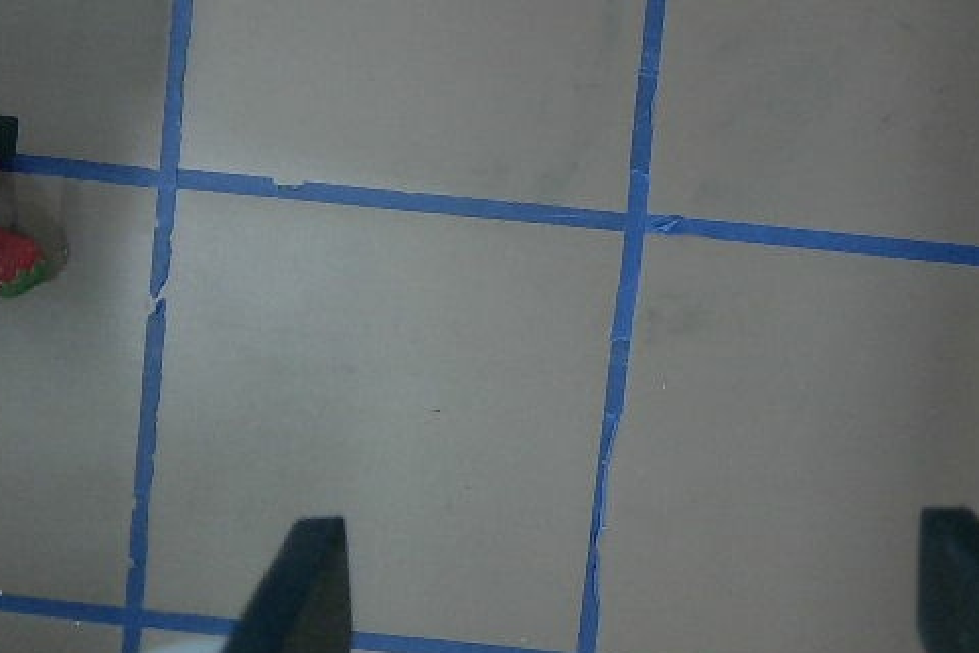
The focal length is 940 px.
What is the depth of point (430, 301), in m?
0.490
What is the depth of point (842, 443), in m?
0.493
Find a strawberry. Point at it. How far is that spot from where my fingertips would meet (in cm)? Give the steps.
Where the fingertips would meet: at (628, 537), depth ≈ 16.0 cm
Strawberry: at (7, 264), depth ≈ 46.2 cm
Forward = object depth − fingertip depth = 46.2 − 16.0 = 30.2 cm
Right of the fingertips ≈ -28.2 cm
Down from the fingertips ≈ -2.5 cm
Straight-line distance = √(forward² + right² + down²) = √(30.2² + (-28.2)² + (-2.5)²) = 41.4 cm
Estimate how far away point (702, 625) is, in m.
0.499
